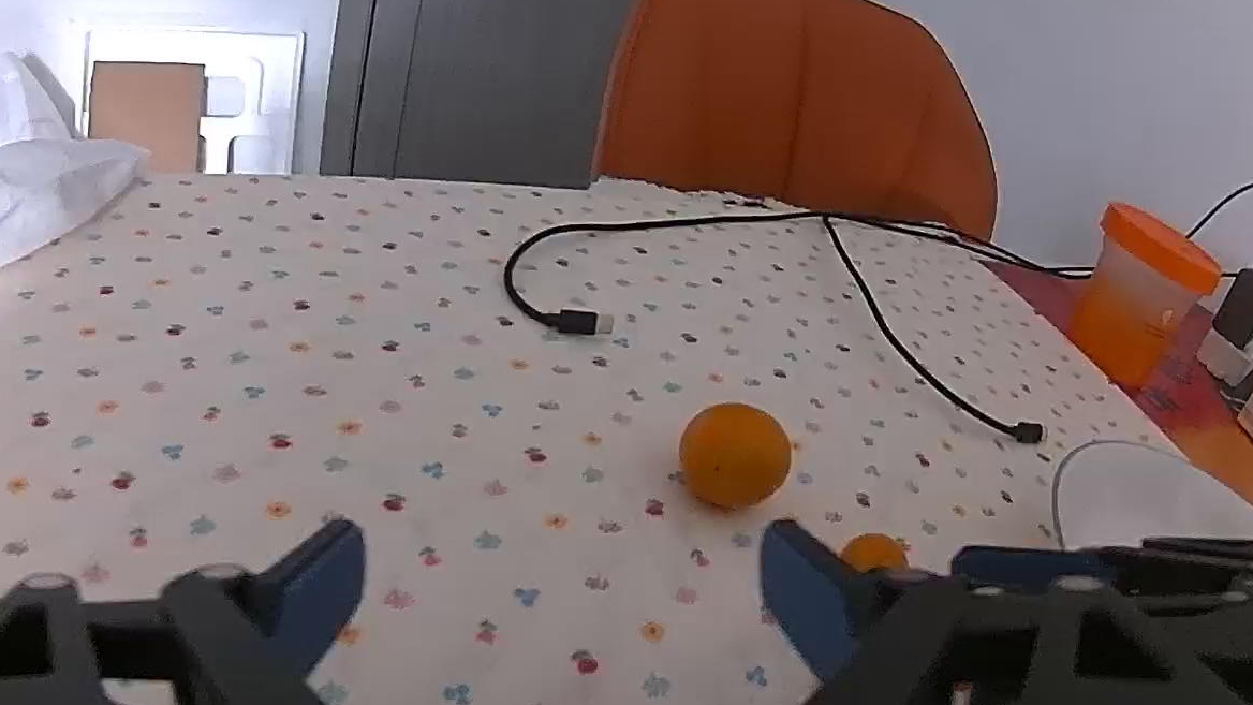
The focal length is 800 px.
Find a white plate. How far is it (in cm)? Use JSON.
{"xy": [1115, 491], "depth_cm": 29.6}
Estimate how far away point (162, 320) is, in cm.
29.5
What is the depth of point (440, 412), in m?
0.290
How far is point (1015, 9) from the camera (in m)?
1.000
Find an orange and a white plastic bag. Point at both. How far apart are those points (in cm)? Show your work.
Orange: at (734, 453), depth ~ 26.4 cm
White plastic bag: at (0, 109), depth ~ 113.1 cm
Difference in the image plane ~ 117.4 cm
Depth difference = 113.1 - 26.4 = 86.7 cm
Distance = sqrt(difference in the image plane**2 + depth difference**2) = sqrt(117.4**2 + 86.7**2) = 145.9 cm
